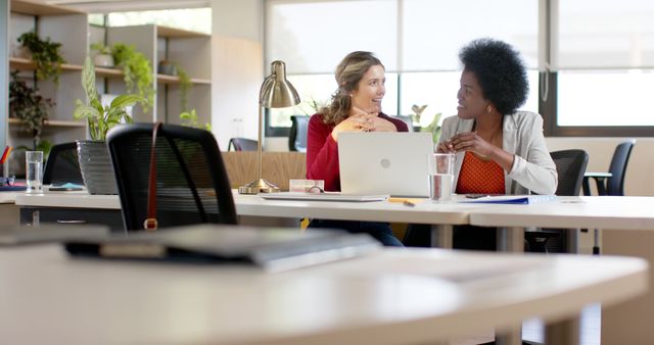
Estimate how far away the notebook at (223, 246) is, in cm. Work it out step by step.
Opposite edges: (66, 240), (362, 254)
True span ≈ 28.3 cm
Span in pixels = √((362 − 66)² + (254 − 240)²) = 296 px
Focal length ≈ 970 px
Distance from the camera = focal length × true span / span in pixels = 970 × 28.3 / 296 = 92.7 cm
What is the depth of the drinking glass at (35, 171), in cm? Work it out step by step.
Opposite edges: (34, 150), (34, 192)
True span ≈ 14.1 cm
Span in pixels = 192 − 150 = 42 px
Distance from the camera = focal length × true span / span in pixels = 970 × 14.1 / 42 = 325.6 cm
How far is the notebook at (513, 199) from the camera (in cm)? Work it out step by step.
Opposite edges: (458, 201), (553, 199)
True span ≈ 25.6 cm
Span in pixels = √((553 − 458)² + (201 − 199)²) = 95 px
Distance from the camera = focal length × true span / span in pixels = 970 × 25.6 / 95 = 261.4 cm
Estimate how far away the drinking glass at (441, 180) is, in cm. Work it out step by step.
Opposite edges: (441, 153), (440, 201)
True span ≈ 12.7 cm
Span in pixels = √((441 − 440)² + (201 − 153)²) = 48 px
Distance from the camera = focal length × true span / span in pixels = 970 × 12.7 / 48 = 256.6 cm
